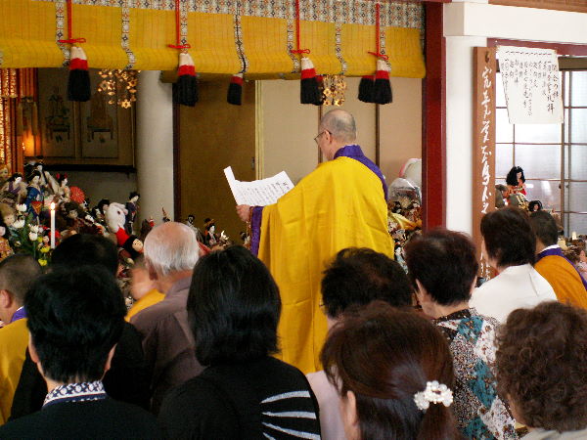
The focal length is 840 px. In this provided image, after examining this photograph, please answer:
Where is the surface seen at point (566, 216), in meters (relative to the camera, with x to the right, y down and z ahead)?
(3.01, -0.04, 9.27)

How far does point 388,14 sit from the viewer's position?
5.16 meters

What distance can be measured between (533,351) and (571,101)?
8.17 metres

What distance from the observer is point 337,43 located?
4.98 meters

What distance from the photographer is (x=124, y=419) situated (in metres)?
1.38

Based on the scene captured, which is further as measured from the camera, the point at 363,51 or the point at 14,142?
the point at 14,142

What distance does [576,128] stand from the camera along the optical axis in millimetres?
9141

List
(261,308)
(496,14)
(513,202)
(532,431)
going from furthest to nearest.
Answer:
(513,202)
(496,14)
(261,308)
(532,431)

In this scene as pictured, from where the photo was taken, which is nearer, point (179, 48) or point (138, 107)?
point (179, 48)

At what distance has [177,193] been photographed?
357 inches

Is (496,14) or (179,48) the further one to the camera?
(496,14)

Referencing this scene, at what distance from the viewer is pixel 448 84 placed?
532 cm

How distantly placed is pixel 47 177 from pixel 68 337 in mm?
6009

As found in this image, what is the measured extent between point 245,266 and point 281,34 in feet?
10.5

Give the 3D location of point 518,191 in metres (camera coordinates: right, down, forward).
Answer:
(2.11, -0.27, 7.92)

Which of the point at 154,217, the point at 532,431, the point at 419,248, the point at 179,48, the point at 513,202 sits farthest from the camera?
the point at 154,217

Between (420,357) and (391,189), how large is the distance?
738cm

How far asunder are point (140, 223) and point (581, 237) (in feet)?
15.1

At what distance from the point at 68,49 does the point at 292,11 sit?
4.37 feet

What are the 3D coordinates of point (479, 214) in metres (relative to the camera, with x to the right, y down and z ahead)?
(1.20, -0.03, 5.41)

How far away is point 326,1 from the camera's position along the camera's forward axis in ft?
16.2

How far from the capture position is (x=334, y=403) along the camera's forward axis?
1.88m

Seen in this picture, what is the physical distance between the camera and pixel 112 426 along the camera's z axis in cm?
137
